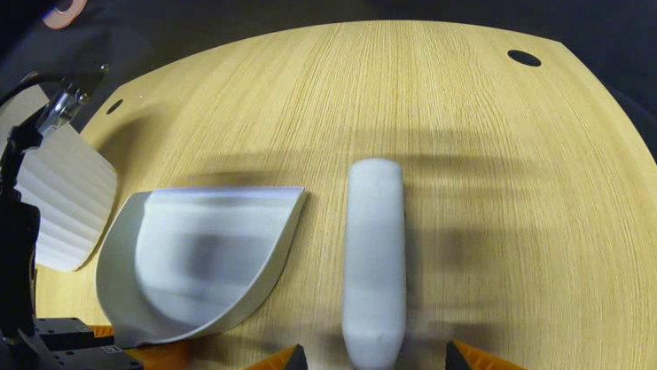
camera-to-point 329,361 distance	5.8 inches
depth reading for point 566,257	6.1 inches
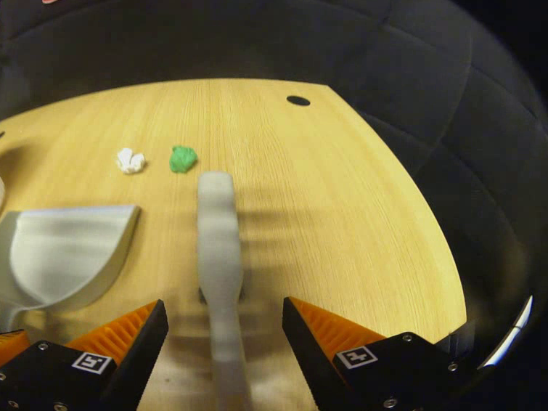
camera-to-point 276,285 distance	8.3 inches
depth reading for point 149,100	16.4 inches
